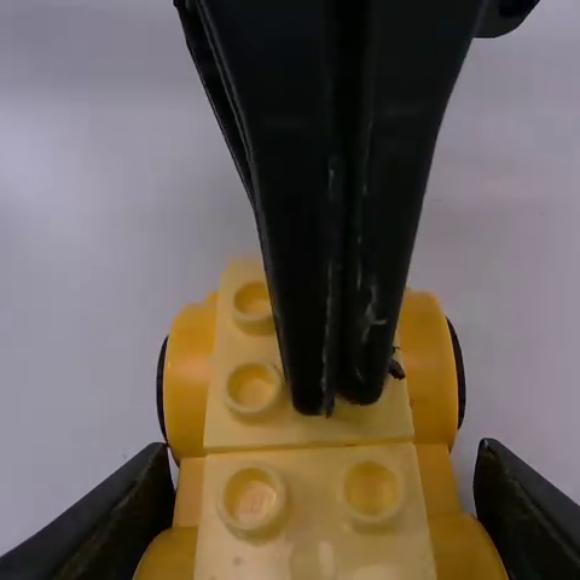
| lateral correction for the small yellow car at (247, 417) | Left. |
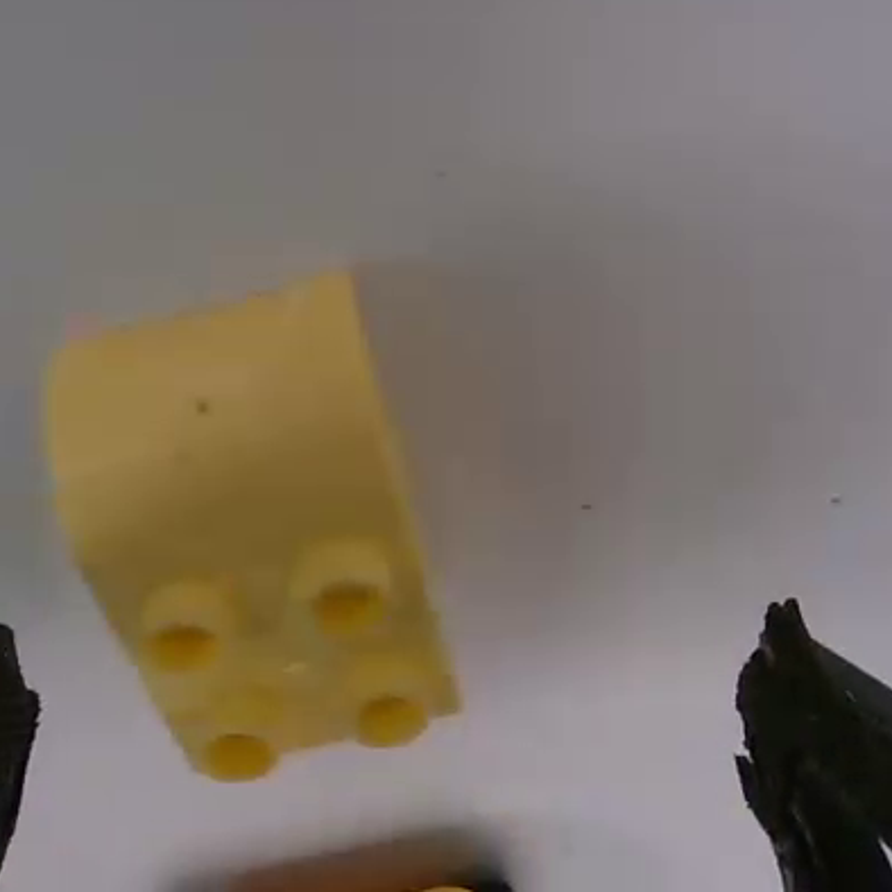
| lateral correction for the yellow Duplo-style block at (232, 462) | Left. |
